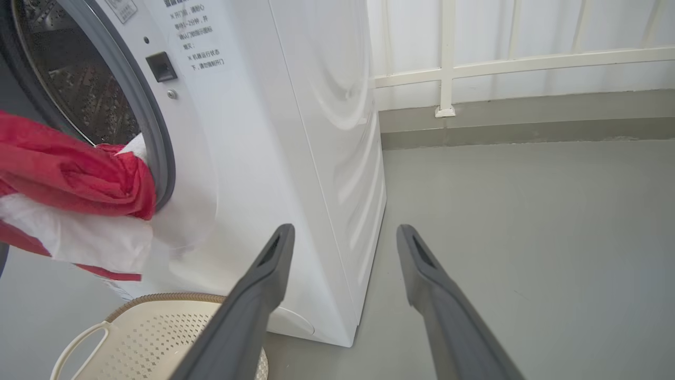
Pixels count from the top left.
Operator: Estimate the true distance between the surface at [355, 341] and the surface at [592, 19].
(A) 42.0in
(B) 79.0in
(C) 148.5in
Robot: (A)
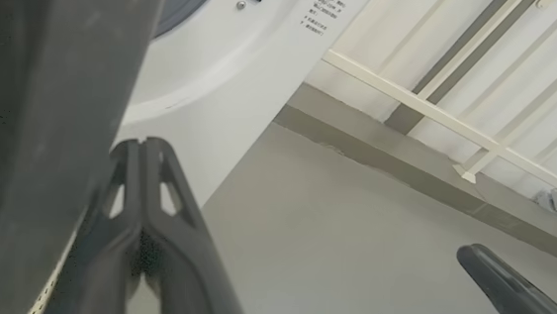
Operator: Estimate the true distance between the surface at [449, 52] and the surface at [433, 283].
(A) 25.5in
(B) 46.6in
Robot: (A)
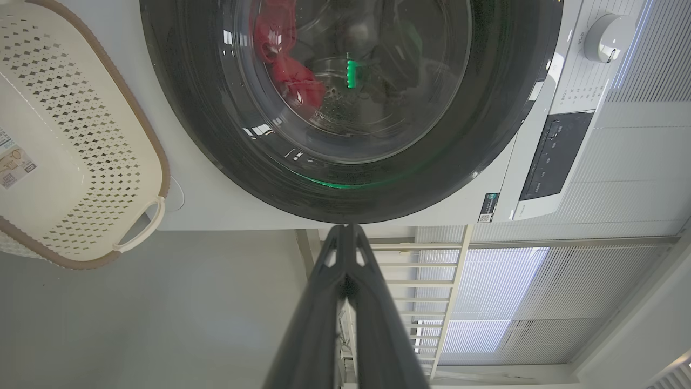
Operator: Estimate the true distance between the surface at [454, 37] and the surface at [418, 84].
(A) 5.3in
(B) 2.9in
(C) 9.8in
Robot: (B)
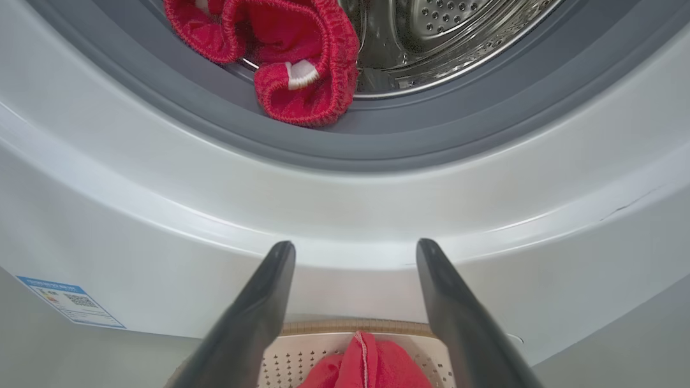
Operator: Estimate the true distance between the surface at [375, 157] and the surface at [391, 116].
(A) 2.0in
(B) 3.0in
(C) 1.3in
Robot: (C)
